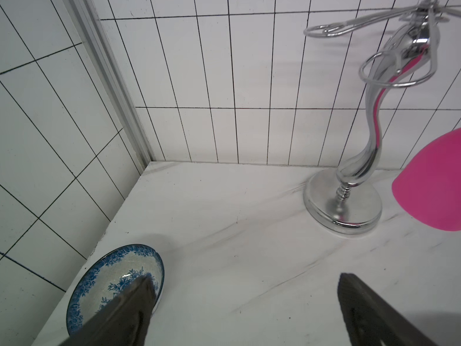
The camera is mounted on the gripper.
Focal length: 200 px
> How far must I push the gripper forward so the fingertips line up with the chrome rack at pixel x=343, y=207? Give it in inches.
About 9.4 inches.
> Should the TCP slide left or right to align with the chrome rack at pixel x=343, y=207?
Right.
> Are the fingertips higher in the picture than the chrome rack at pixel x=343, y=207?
No.
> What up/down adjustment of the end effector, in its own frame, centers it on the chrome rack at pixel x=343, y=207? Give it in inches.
5.4 inches down.
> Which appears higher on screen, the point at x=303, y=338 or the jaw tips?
The jaw tips.
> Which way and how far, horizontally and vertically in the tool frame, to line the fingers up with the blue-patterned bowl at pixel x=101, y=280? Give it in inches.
8.5 inches to the left, 7.8 inches down.
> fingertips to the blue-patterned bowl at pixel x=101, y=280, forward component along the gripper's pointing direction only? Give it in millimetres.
About 141 millimetres.
